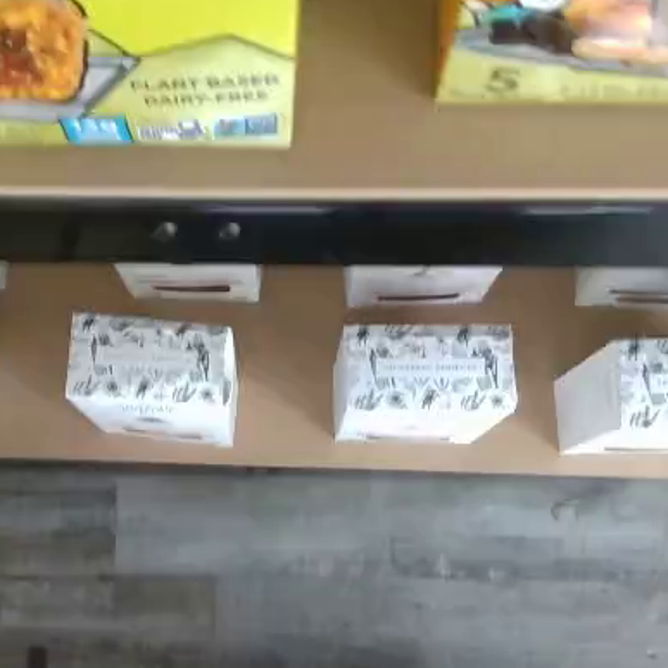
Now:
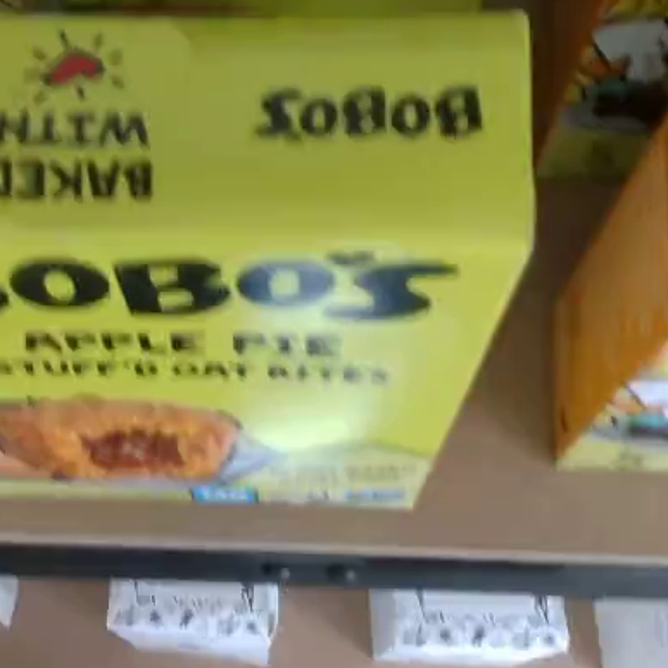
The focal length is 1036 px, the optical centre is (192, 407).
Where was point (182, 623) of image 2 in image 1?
[138, 392]
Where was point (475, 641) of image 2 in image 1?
[425, 403]
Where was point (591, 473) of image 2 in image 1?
[470, 107]
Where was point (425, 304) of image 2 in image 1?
out of view
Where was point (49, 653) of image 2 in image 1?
[19, 436]
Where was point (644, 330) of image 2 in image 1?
out of view
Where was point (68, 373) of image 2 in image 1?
out of view
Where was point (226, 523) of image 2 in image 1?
[104, 168]
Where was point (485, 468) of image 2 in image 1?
[365, 106]
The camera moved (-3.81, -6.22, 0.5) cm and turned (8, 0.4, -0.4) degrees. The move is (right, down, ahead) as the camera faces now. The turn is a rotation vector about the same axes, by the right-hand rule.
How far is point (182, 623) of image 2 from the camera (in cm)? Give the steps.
Match in image 1: (138, 392)
Lens distortion: small
Without the rotation = (138, 392) rotated by (-8, -0.4, 0.4) degrees = (130, 537)
Disparity in y = 537 - 623 = -86 px
Pixels from centre = 537 - 407 = 130 px
Depth = (focal length · move down - pixels from centre · move ahead) / disparity = (1036 · (-6.22) - 130 · 0.5) / (-86) = (-6443.92 - 65) / (-86) = -6508.92 / (-86) = 75.7 cm
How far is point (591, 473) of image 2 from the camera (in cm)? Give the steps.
Match in image 1: (470, 107)
Lens distortion: small
Without the rotation = (470, 107) rotated by (-8, -0.4, 0.4) degrees = (456, 261)
Disparity in y = 261 - 473 = -212 px
Pixels from centre = 261 - 407 = -146 px
Depth = (focal length · move down - pixels from centre · move ahead) / disparity = (1036 · (-6.22) - (-146) · 0.5) / (-212) = (-6443.92 - (-73)) / (-212) = -6370.92 / (-212) = 30.1 cm
